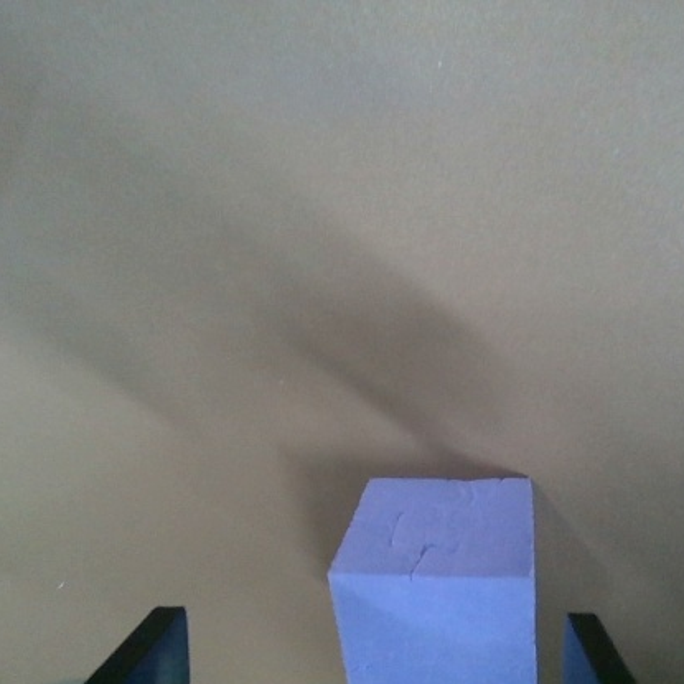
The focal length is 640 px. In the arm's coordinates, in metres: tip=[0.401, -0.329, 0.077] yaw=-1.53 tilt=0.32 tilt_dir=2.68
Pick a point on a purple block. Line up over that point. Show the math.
Purple block: at (432, 580)
Where the gripper would land: (397, 574)
Offset right in the picture ≈ 0.011 m
Offset up in the picture ≈ 0.002 m
Picture right, in the arm's axes = (cos(yaw), sin(yaw)) = (cos(-1.53), sin(-1.53)) = (0.041, -0.999)
Picture up, in the arm's axes = (-sin(yaw), cos(yaw)) = (0.999, 0.041)
Move = offset right × picture right + offset up × picture up = 0.011 × (0.041, -0.999) + 0.002 × (0.999, 0.041) = (0.002, -0.011) m
New position = tip + move = (0.401, -0.329) + (0.002, -0.011) = (0.403, -0.340) m
Length of the move = √(0.002² + (-0.011)²) = 0.011 m
Lined up before moving (within 0.02 m)? 0.011 < 0.02, so yes
